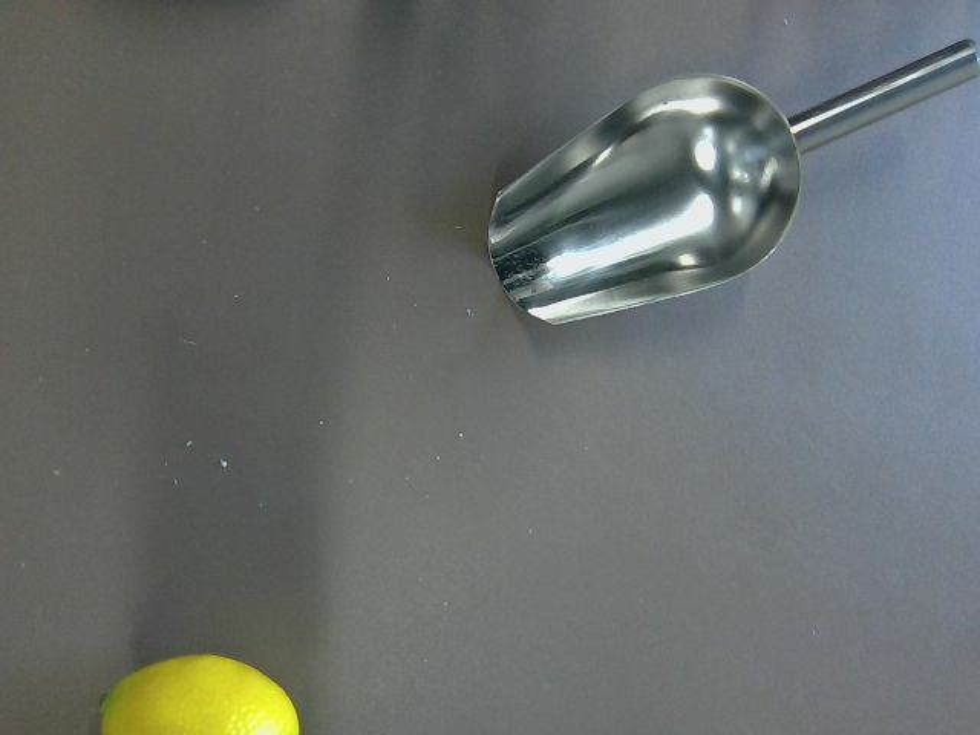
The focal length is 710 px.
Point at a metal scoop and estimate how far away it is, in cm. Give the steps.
Location: (671, 195)
Endpoints: (698, 77), (776, 247)
Span in the image = sqrt((776 - 698)**2 + (247 - 77)**2) = 187 px
True span ~ 8.7 cm
Depth = focal length * true span / span in the image = 710 * 8.7 / 187 = 33.0 cm
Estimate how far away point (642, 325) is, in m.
0.368
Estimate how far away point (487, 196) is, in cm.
36.0
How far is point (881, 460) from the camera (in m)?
0.380
